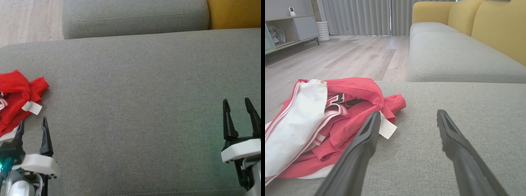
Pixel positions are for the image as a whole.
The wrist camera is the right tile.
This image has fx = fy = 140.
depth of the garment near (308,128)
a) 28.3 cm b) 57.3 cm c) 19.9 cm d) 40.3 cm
c
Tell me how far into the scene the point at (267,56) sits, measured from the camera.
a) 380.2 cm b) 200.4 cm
b
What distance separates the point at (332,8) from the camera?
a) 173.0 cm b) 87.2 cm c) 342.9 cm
c
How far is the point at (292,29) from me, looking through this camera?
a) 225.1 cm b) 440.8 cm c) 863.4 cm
a
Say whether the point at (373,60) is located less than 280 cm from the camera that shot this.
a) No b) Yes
b
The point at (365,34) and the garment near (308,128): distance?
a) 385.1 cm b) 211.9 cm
a
